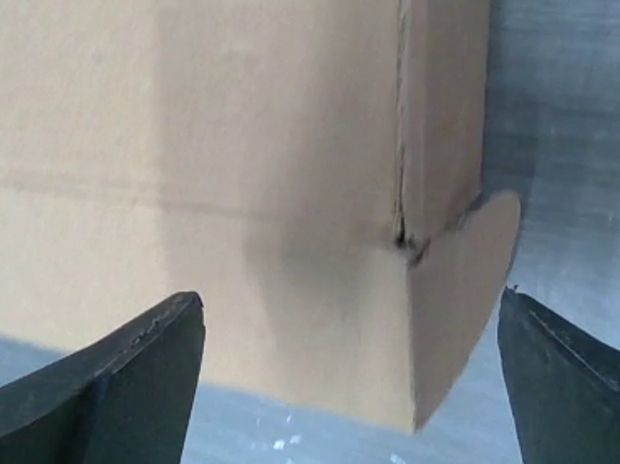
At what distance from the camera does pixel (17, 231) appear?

20.8 cm

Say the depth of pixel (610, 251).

18.5 cm

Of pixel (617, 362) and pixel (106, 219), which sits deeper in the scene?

pixel (106, 219)

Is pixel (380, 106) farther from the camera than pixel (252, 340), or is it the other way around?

pixel (252, 340)

